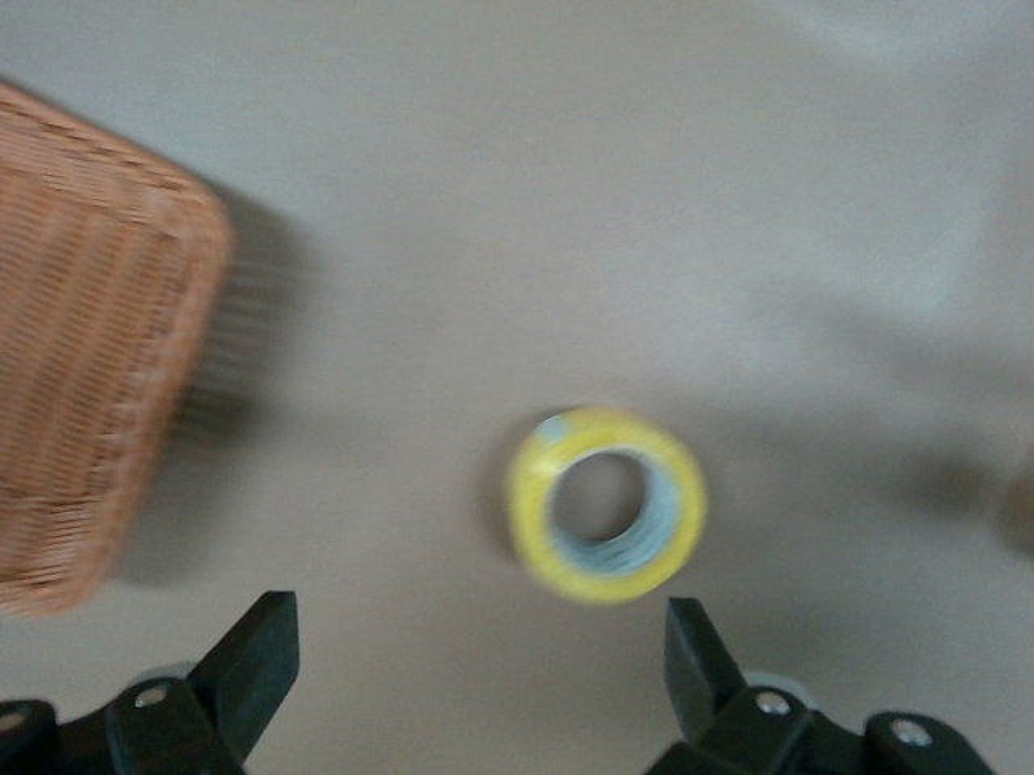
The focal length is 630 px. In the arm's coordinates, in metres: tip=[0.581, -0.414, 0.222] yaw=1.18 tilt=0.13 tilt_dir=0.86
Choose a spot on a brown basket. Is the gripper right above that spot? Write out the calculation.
Brown basket: at (113, 238)
Going straight down, the gripper lands at: (461, 447)
Gap right in the image ≈ -0.191 m
Gap up in the image ≈ 0.130 m
Image right, in the arm's axes = (cos(yaw), sin(yaw)) = (cos(1.18), sin(1.18)) = (0.381, 0.925)
Image up, in the arm's axes = (-sin(yaw), cos(yaw)) = (-0.925, 0.381)
Move = gap right * image right + gap up * image up = -0.191 * (0.381, 0.925) + 0.130 * (-0.925, 0.381) = (-0.193, -0.127) m
Target = tip + move = (0.581, -0.414) + (-0.193, -0.127) = (0.388, -0.541) m
Length of the move = sqrt((-0.193)^2 + (-0.127)^2) = 0.231 m
Lined up (within 0.02 m)? 0.231 >= 0.02, so no
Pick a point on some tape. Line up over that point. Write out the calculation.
Tape: at (619, 569)
Going straight down, the gripper lands at: (461, 447)
Gap right in the image ≈ 0.092 m
Gap up in the image ≈ -0.073 m
Image right, in the arm's axes = (cos(yaw), sin(yaw)) = (cos(1.18), sin(1.18)) = (0.381, 0.925)
Image up, in the arm's axes = (-sin(yaw), cos(yaw)) = (-0.925, 0.381)
Move = gap right * image right + gap up * image up = 0.092 * (0.381, 0.925) + (-0.073) * (-0.925, 0.381) = (0.103, 0.057) m
Target = tip + move = (0.581, -0.414) + (0.103, 0.057) = (0.684, -0.357) m
Length of the move = sqrt(0.103^2 + 0.057^2) = 0.118 m
Lined up already (within 0.02 m)? 0.118 >= 0.02, so no
